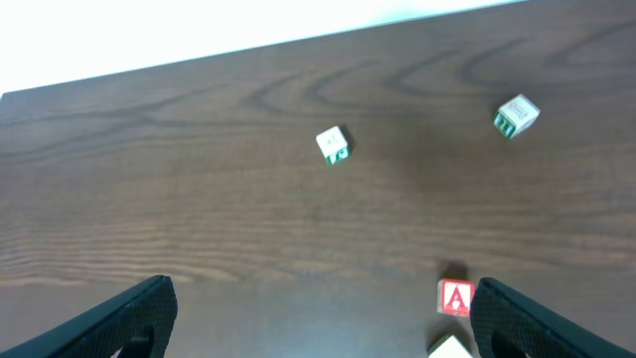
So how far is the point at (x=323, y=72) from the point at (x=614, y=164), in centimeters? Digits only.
36.0
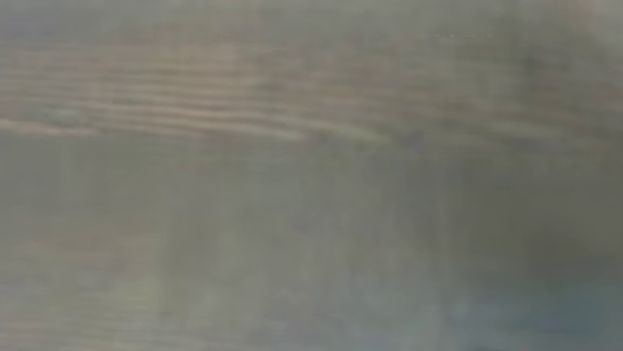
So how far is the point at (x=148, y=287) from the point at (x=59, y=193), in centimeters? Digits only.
10.3
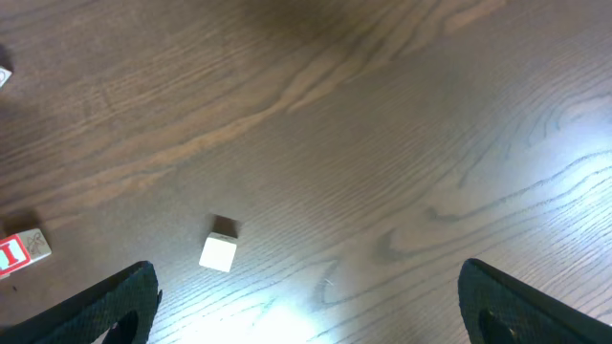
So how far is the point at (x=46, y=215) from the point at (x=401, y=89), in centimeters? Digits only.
41.6
